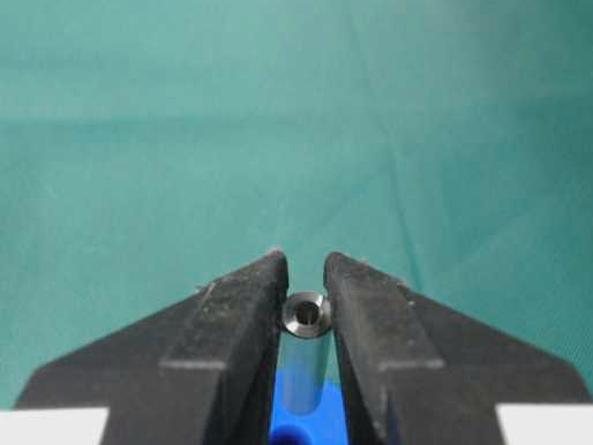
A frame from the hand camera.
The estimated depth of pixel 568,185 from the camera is 14.0 inches.
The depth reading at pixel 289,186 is 13.3 inches.
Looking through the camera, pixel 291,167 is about 13.6 inches away.
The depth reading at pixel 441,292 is 12.2 inches.
